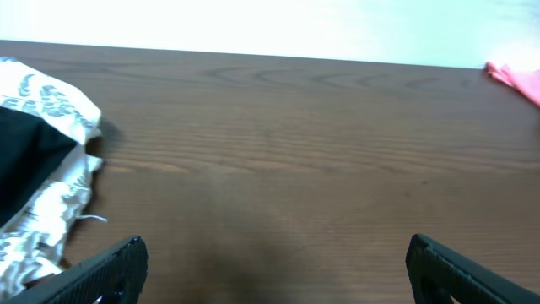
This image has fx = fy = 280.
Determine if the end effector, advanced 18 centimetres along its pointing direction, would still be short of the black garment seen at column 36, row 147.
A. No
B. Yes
A. No
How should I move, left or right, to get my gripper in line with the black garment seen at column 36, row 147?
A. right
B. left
B. left
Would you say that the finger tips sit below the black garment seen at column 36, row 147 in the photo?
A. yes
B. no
A. yes
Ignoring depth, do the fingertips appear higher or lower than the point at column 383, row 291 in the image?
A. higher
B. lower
A. higher
